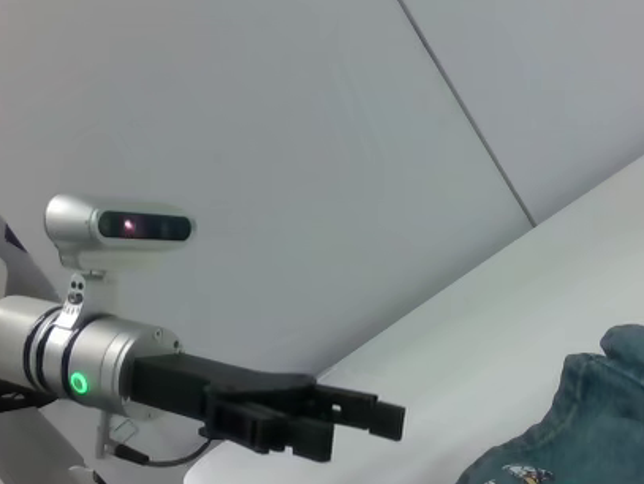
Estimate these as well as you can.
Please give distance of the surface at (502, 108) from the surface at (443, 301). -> Taking depth into account, the surface at (502, 108) and the surface at (443, 301) are 19.1cm apart.
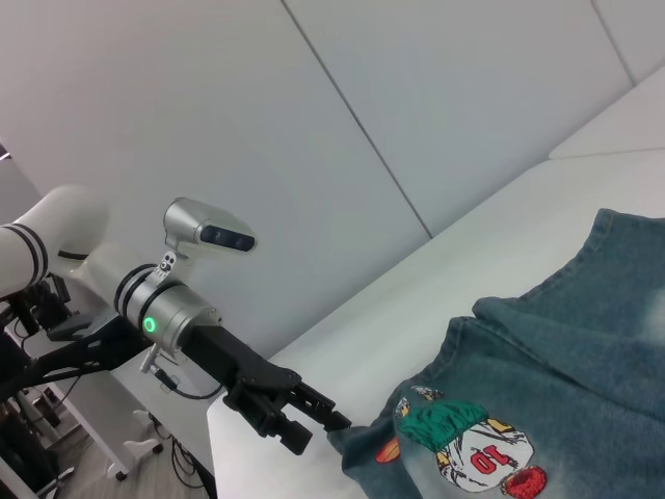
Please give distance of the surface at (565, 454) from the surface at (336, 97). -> Taking depth into account, the surface at (565, 454) and the surface at (336, 97) are 60.8cm apart.
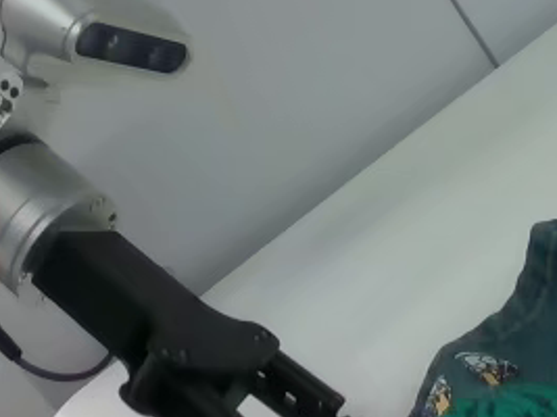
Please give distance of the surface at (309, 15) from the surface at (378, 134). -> Taking depth into account, the surface at (309, 15) and the surface at (378, 134) are 10.0cm apart.
